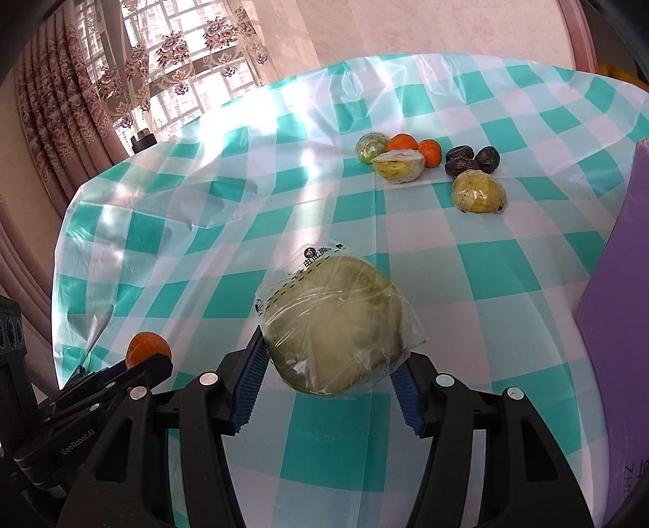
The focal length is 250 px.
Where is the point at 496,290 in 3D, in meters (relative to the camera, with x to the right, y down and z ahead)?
(0.115, 0.014, 0.141)

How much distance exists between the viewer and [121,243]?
0.274m

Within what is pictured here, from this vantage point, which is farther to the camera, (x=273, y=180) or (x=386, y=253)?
(x=273, y=180)

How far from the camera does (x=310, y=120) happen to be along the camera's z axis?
370 millimetres

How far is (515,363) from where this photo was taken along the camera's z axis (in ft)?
0.341

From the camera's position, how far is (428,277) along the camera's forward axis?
0.552 feet

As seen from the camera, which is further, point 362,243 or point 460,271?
point 362,243

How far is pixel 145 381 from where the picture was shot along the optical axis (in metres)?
0.114

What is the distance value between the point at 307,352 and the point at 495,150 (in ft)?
1.002

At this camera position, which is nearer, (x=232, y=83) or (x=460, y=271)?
(x=460, y=271)

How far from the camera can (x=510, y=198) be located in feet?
0.658

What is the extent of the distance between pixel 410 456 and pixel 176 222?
39.6 centimetres

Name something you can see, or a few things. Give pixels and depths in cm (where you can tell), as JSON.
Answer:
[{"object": "wrapped green fruit", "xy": [370, 147], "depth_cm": 32.2}, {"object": "wrapped cut fruit", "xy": [398, 165], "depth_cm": 24.7}, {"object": "purple box", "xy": [620, 325]}, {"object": "wrapped yellow fruit", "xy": [478, 197], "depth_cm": 19.1}, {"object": "window", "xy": [134, 73]}, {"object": "plastic-wrapped green fruit", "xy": [334, 323], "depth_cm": 9.5}]

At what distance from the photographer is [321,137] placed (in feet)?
1.244

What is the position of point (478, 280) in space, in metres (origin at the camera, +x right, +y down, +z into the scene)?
(0.107, 0.008, 0.152)

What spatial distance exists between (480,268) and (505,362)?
0.075 meters

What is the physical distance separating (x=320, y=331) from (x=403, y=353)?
0.109ft

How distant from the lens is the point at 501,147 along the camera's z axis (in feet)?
0.829
